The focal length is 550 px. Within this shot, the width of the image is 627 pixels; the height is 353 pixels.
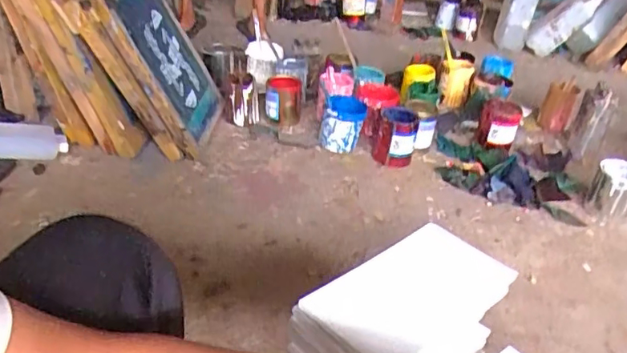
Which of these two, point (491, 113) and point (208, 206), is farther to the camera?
point (491, 113)

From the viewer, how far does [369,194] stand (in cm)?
132.8

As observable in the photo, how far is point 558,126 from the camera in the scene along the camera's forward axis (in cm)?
167.2

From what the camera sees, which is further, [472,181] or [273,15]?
[273,15]

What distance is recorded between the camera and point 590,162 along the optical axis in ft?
5.08

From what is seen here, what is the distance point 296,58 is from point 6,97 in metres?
0.81

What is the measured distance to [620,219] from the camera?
4.404 feet

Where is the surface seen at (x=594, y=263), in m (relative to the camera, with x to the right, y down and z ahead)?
(0.574, 0.179, 1.136)

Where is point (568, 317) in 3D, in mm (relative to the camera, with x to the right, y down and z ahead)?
(484, 269, 1054)

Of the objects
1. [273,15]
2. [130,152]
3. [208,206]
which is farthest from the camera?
[273,15]

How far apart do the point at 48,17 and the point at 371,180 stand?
82.7 centimetres

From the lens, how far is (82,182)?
1280 millimetres

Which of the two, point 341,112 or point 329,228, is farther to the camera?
point 341,112

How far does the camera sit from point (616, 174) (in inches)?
51.76

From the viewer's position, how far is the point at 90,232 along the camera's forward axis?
47.5 centimetres

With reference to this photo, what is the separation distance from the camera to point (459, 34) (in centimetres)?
223.4

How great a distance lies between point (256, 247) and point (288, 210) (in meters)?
0.20

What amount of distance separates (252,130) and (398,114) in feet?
1.34

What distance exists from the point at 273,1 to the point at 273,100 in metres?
0.72

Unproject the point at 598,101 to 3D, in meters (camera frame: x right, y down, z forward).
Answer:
(0.745, -0.197, 1.461)

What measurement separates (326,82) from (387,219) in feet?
1.62

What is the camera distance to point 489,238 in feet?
4.21

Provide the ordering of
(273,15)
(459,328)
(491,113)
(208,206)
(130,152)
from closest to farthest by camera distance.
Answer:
(459,328), (208,206), (130,152), (491,113), (273,15)
